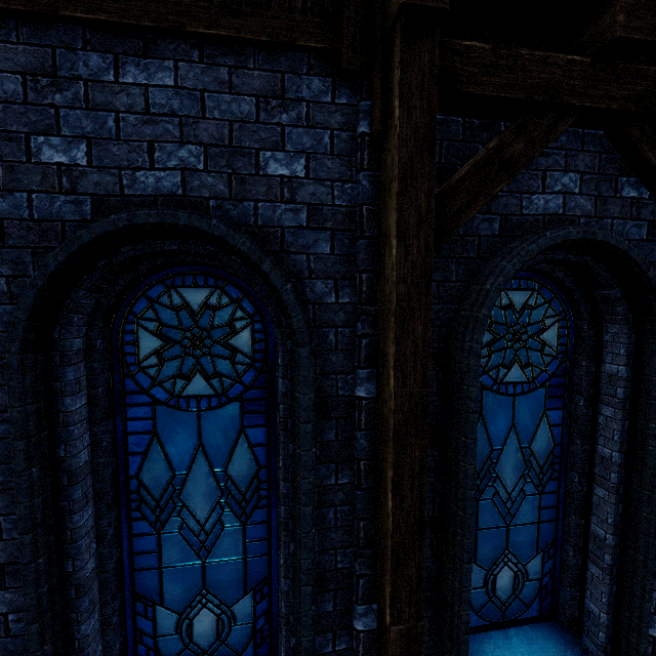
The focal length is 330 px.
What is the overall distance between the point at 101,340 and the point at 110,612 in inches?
88.4

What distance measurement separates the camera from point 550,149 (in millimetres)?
2680

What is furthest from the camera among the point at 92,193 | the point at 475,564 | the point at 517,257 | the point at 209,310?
the point at 475,564

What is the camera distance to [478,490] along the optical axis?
3.29m

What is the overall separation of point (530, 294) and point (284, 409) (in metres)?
2.60

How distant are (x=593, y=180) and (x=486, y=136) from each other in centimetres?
105

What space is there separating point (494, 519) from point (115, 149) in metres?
4.57

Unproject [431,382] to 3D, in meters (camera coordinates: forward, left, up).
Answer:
(2.68, -0.84, -0.45)

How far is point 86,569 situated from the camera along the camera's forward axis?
7.73ft

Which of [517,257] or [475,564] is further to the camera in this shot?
[475,564]

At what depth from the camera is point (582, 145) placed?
2.72 meters

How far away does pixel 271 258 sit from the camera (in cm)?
216

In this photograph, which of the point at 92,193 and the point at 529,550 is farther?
the point at 529,550

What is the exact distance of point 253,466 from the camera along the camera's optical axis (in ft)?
9.52

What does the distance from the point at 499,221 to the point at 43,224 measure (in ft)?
10.8

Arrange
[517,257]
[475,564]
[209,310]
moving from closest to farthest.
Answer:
[517,257], [209,310], [475,564]

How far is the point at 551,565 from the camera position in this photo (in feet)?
11.5

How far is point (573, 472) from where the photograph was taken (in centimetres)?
337

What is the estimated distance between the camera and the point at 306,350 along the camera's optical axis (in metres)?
2.21

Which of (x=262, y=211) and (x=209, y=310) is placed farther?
(x=209, y=310)

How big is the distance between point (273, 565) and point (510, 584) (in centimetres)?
252

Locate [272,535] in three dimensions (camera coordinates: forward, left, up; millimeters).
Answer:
(2980, 508, -1886)

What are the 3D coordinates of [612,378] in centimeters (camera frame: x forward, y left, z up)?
(299, -259, -46)
